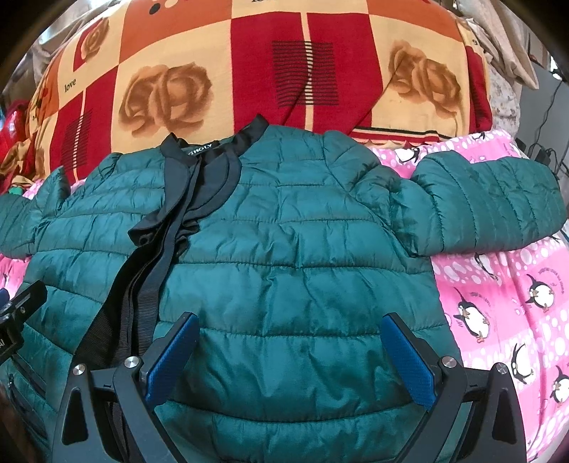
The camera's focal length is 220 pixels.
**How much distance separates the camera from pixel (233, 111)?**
0.294 meters

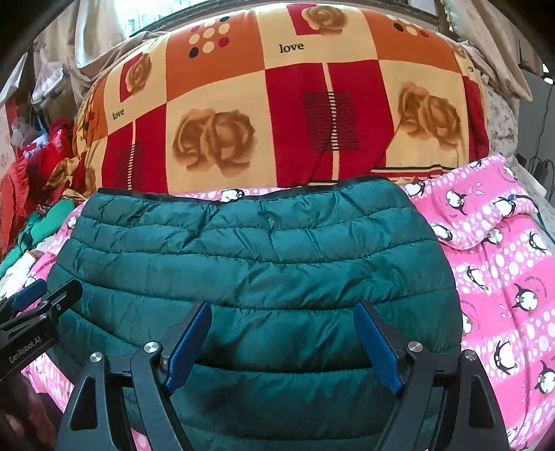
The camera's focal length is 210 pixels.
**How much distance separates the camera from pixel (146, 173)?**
0.448 meters

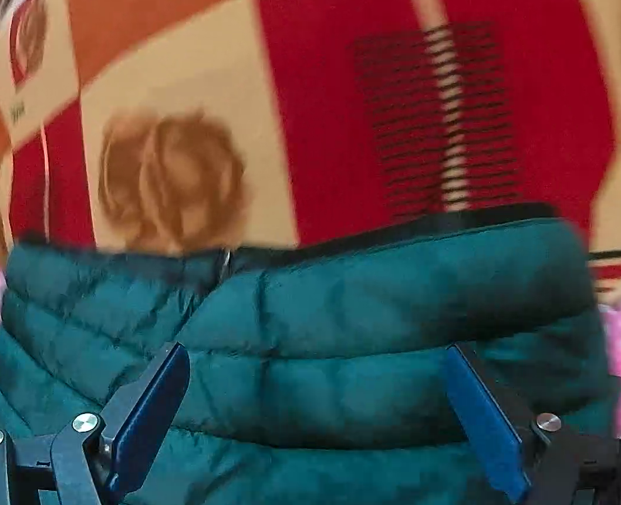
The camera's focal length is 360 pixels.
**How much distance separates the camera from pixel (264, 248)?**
0.287 meters

